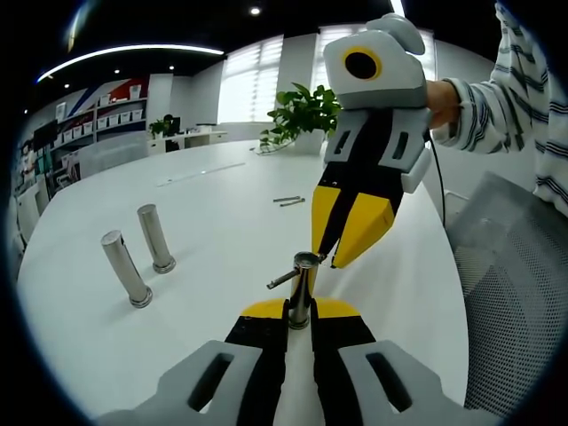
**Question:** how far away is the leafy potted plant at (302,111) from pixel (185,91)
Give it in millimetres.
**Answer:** 5430 mm

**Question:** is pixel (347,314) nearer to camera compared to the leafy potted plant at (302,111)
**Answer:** Yes

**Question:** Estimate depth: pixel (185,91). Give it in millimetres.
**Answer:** 3804 mm

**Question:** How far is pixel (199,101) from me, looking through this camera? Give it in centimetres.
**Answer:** 382.3 cm

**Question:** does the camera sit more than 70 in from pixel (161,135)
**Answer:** Yes

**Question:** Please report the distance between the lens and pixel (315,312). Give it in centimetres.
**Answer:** 8.9 cm

